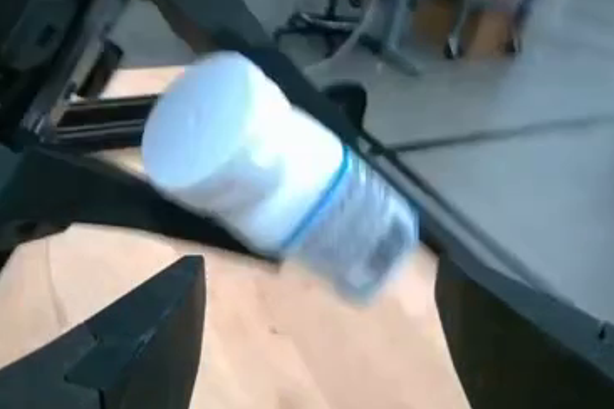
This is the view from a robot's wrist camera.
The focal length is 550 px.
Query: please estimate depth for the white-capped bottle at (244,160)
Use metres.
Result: about 0.13 metres
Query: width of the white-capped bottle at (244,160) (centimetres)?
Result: about 4 centimetres
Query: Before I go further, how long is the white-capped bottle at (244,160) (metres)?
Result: about 0.08 metres
